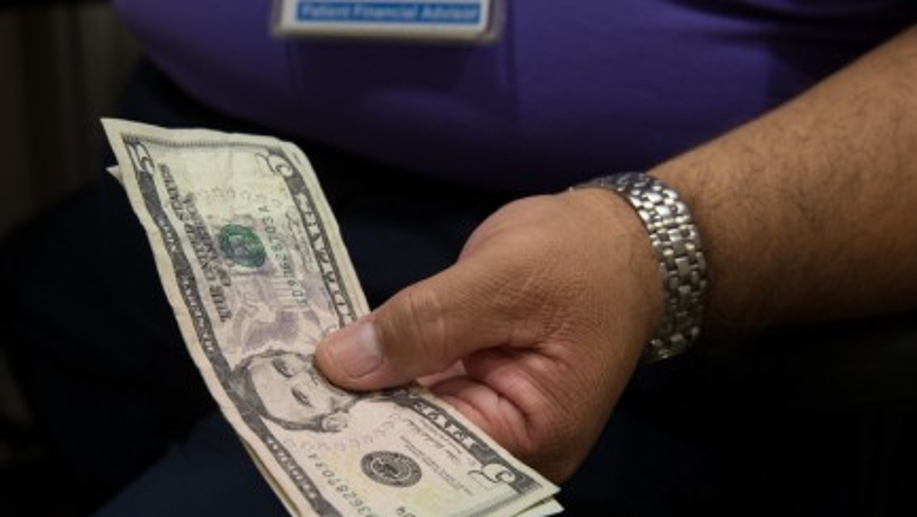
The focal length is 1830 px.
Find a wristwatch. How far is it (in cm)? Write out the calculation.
Position in the image: (670, 259)
Edges: (646, 174), (689, 346)
Size in the image = √((689 − 646)² + (346 − 174)²) = 177 px
True size ≈ 6.8 cm
Distance from the camera = focal length × true size / size in the image = 1830 × 6.8 / 177 = 70.3 cm
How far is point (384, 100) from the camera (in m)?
0.802
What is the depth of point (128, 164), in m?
0.706
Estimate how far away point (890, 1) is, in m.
0.757
